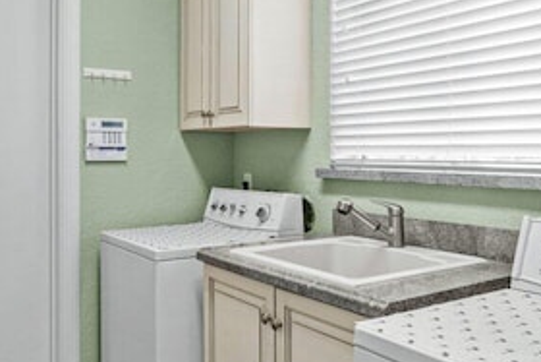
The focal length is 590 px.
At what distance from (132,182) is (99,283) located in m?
0.47

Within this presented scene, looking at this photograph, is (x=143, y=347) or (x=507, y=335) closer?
(x=507, y=335)

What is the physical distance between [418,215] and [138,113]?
142 centimetres

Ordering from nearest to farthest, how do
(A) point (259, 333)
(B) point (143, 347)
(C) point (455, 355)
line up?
(C) point (455, 355)
(A) point (259, 333)
(B) point (143, 347)

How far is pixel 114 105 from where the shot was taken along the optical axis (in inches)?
106

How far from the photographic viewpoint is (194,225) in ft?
9.15

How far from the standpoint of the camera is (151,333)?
2093mm

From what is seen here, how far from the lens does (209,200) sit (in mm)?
2897

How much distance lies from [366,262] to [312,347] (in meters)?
0.60

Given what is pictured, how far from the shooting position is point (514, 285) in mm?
1489

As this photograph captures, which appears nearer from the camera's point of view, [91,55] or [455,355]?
[455,355]

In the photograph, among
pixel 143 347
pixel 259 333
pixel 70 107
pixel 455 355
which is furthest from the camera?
pixel 70 107

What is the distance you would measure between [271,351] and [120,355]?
0.97 meters

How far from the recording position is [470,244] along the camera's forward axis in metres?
1.82

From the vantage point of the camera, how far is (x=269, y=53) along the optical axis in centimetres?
236

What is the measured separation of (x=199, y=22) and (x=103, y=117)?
0.61 m

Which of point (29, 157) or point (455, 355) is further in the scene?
point (29, 157)

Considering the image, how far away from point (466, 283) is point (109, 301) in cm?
161

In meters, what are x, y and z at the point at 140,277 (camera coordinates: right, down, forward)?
(-0.47, 0.35, 2.19)

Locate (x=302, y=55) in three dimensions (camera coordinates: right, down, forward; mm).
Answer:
(137, -531, 2457)

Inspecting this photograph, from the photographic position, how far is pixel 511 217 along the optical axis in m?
1.72

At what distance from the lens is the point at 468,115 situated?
1869mm

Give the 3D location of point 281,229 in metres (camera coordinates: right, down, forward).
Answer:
(0.05, 0.19, 2.38)
